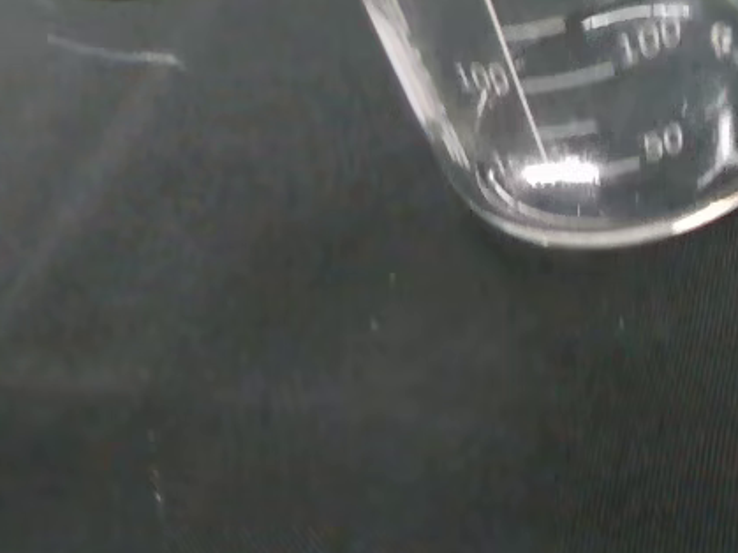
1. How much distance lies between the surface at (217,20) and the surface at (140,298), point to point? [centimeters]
roughly 8.6 cm
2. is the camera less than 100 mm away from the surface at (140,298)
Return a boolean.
false
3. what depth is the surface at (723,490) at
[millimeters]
roughly 139 mm
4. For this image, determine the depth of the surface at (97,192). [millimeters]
roughly 234 mm
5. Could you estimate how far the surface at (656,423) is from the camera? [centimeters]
roughly 14.8 cm
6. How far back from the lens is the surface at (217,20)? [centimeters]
roughly 26.0 cm
